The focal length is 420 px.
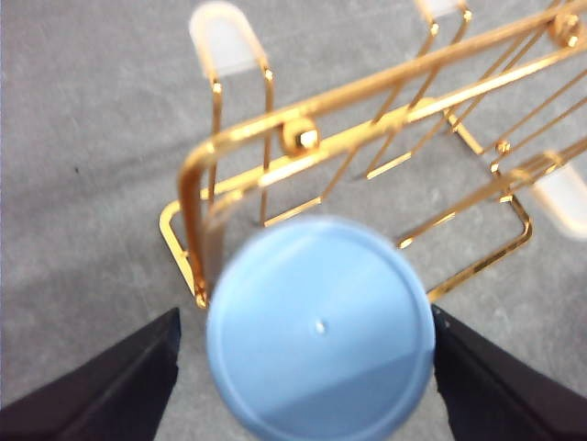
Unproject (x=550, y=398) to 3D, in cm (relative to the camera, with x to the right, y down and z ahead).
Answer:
(4.6, 3.4, 7.9)

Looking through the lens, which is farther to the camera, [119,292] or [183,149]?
[183,149]

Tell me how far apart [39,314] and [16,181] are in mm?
83

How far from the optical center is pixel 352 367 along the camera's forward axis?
0.102 m

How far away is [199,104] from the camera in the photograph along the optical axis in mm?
295

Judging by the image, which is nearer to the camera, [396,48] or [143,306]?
[143,306]

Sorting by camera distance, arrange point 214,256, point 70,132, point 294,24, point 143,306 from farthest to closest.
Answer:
point 294,24 → point 70,132 → point 143,306 → point 214,256

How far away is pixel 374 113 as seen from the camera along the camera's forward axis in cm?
32.3

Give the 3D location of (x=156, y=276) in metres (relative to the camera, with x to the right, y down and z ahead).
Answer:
(-0.088, 0.033, 0.246)

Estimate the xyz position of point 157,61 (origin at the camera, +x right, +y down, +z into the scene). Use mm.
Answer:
(-106, -114, 301)

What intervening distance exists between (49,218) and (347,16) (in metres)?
0.275

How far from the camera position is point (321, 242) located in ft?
0.362

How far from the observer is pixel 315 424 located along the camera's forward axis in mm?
97

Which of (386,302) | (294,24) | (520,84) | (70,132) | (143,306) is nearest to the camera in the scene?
(386,302)

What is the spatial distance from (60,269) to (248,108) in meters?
0.159

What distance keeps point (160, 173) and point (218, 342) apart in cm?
19.5

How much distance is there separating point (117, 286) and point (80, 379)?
0.547 feet

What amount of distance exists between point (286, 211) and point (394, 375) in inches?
7.24

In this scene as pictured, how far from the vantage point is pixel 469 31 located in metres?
0.380

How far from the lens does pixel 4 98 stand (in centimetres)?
26.7

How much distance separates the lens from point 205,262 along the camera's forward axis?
161 millimetres

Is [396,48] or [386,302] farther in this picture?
[396,48]

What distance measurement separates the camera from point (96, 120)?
274 millimetres
